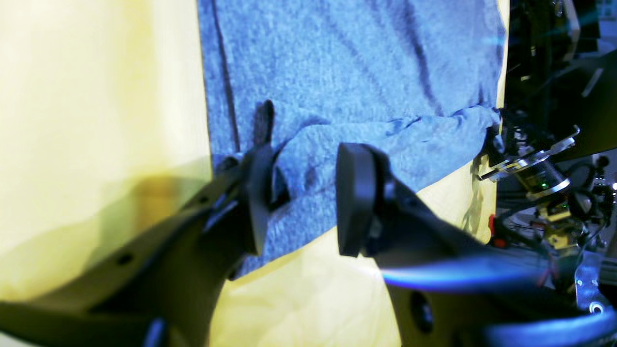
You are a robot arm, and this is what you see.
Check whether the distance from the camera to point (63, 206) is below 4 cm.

no

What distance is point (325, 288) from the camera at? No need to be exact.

Looks like 19 cm.

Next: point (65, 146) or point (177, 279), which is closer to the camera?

Point (177, 279), it seems.

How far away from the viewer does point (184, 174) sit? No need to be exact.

Around 12 cm.

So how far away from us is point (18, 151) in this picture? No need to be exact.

I'd estimate 8 cm.

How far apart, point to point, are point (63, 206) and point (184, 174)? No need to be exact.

About 4 cm apart.

